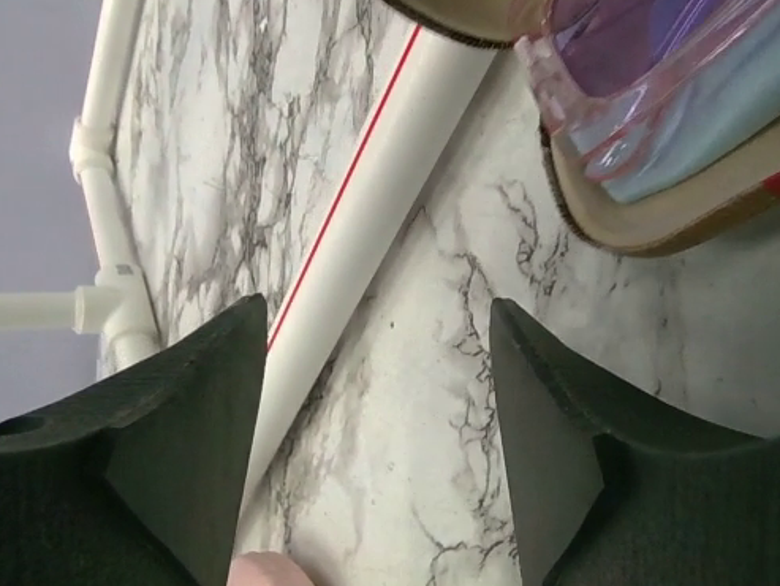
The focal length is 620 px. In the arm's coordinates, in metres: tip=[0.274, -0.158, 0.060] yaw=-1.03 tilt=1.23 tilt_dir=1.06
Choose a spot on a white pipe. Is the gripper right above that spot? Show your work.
White pipe: pixel (408, 130)
Spot straight below the gripper: (512, 308)
Error right in the image ~ -0.014 m
Error up in the image ~ 0.050 m
Image right, in the arm's axes = (cos(yaw), sin(yaw)) = (cos(-1.03), sin(-1.03)) = (0.515, -0.857)
Image up, in the arm's axes = (-sin(yaw), cos(yaw)) = (0.857, 0.515)
Move = error right * image right + error up * image up = -0.014 * (0.515, -0.857) + 0.050 * (0.857, 0.515) = (0.036, 0.038) m
Goal = tip + move = (0.274, -0.158) + (0.036, 0.038) = (0.310, -0.120) m
Distance to move = sqrt(0.036**2 + 0.038**2) = 0.052 m
Lined up (within 0.02 m)? 0.052 >= 0.02, so no
